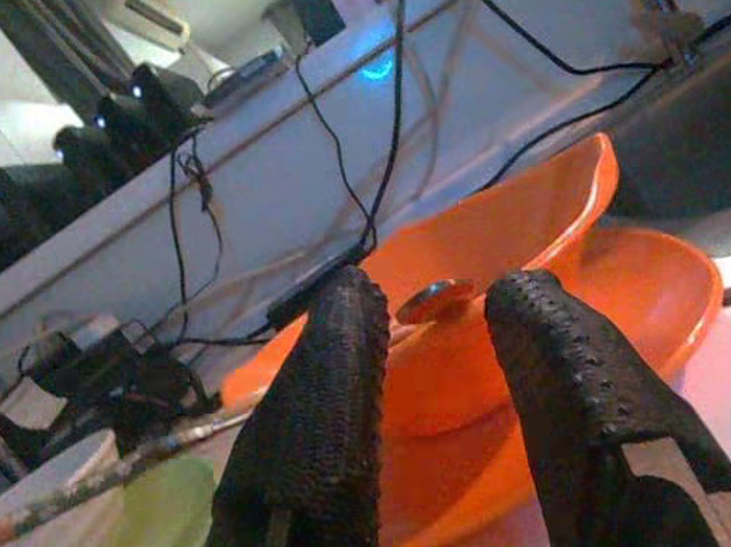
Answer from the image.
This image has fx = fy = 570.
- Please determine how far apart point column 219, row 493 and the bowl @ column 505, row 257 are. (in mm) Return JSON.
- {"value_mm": 232}
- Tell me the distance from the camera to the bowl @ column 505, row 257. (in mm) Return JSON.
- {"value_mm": 278}
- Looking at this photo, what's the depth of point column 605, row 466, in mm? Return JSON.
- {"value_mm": 60}
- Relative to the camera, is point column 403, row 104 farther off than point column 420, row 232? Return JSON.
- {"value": true}
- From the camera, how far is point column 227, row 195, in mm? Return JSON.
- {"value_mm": 630}
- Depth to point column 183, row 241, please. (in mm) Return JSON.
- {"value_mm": 647}
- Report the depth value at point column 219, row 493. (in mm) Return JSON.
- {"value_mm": 65}
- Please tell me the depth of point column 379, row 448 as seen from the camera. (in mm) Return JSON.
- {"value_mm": 68}
